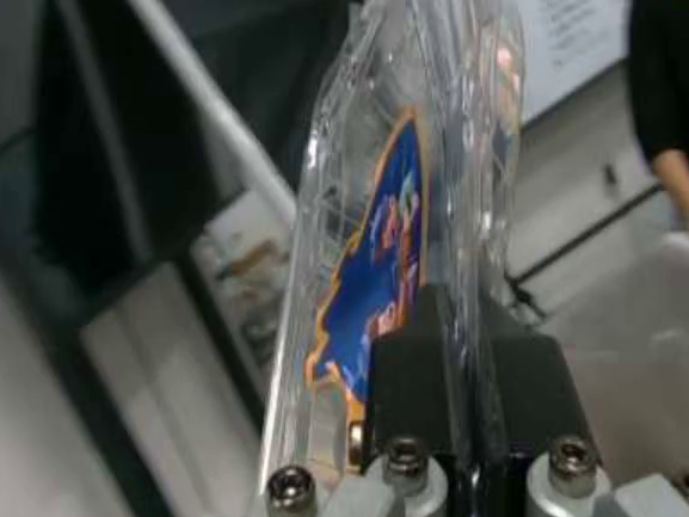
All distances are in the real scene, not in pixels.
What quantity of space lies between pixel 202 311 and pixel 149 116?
357mm

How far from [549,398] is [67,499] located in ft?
2.935

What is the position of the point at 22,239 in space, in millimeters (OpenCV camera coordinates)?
(-381, -15, 734)

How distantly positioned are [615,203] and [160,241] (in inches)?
86.24

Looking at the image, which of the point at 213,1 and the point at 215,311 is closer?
the point at 213,1

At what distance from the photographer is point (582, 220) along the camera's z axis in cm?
255.8

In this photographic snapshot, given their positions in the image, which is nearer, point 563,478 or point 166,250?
point 563,478

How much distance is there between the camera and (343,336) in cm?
16.9

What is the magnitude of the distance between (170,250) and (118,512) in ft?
1.051

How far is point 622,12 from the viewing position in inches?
89.00

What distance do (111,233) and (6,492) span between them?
0.939ft

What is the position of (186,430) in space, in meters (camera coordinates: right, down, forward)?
(-0.286, 0.239, 1.091)

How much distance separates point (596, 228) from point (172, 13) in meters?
2.063

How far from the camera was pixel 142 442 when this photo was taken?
94.8 centimetres

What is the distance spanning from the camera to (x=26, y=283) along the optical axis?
75.2 centimetres

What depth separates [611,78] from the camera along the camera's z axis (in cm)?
242.9

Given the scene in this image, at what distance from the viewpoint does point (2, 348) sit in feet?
2.776

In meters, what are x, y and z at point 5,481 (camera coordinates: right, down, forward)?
(-0.426, 0.214, 0.769)

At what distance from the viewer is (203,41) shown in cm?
113.5

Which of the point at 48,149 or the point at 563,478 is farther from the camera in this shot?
the point at 48,149

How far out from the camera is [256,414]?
4.495 ft

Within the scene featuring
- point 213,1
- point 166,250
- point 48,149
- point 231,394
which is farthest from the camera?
point 231,394

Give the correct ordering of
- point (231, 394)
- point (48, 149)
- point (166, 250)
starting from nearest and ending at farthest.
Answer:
point (48, 149)
point (166, 250)
point (231, 394)
